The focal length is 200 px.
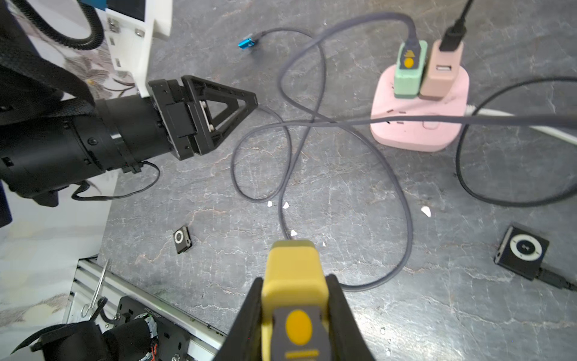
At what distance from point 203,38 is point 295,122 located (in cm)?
36.3

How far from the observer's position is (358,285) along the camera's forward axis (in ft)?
0.868

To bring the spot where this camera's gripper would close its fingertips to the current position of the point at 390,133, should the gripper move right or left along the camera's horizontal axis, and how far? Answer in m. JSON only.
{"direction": "right", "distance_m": 0.122}

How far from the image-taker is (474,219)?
0.229 m

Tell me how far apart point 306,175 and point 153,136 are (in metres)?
0.205

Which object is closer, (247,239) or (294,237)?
(294,237)

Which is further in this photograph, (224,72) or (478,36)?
(224,72)

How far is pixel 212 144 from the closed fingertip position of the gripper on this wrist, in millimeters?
154

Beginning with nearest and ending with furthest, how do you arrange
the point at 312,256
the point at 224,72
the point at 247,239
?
1. the point at 312,256
2. the point at 247,239
3. the point at 224,72

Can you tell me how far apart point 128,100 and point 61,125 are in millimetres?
49

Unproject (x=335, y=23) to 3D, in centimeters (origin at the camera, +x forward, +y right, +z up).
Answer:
(35.0, 7.4, 24.3)

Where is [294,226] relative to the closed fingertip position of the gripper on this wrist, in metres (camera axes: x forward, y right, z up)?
(0.219, 0.002, -0.024)

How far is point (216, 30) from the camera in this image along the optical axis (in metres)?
0.481

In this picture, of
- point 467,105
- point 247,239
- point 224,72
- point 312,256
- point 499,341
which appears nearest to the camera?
point 312,256

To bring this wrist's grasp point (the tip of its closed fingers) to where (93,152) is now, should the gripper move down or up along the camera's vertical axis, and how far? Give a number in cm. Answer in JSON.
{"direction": "up", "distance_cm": 6.8}

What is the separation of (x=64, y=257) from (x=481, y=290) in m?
0.833

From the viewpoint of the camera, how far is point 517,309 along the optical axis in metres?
0.203

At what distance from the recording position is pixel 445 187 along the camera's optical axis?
0.804 ft

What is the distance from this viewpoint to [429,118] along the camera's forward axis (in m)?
0.237

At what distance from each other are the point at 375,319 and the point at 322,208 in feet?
0.468

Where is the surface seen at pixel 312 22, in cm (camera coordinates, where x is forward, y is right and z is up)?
(37.1, 3.5, 26.0)

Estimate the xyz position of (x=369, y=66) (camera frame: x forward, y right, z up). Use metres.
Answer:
(0.312, 0.118, 0.156)

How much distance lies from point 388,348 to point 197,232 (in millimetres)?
344

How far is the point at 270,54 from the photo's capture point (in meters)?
0.398

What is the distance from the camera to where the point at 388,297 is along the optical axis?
249 millimetres

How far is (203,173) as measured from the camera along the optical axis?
0.414m

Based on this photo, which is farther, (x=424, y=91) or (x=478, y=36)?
(x=478, y=36)
